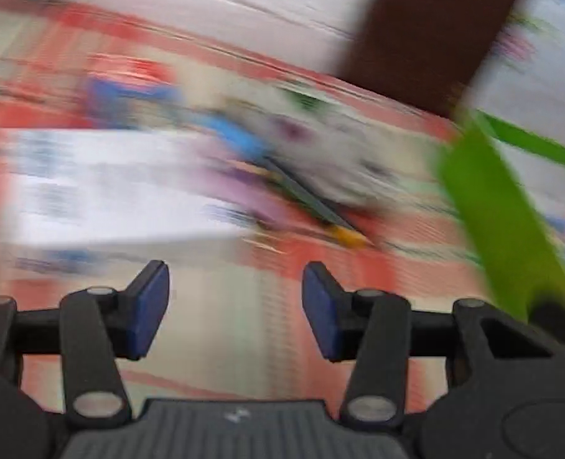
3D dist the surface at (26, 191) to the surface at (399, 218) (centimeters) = 25.8
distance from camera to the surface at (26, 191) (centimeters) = 19.0
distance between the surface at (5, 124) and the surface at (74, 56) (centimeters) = 9.7
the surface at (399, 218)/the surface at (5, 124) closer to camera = surface at (5, 124)
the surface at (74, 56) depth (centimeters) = 31.3
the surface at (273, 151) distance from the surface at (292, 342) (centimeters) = 12.9
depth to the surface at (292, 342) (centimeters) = 24.0
